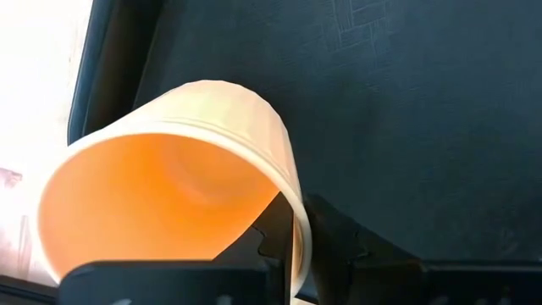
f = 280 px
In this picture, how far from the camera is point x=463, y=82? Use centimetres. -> 17.4 cm
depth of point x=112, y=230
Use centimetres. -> 11.9 cm
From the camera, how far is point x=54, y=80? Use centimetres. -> 17.1 cm
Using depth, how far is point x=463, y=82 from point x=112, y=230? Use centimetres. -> 21.6 cm
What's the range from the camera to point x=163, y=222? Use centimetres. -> 14.2 cm
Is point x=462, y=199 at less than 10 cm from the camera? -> Nope
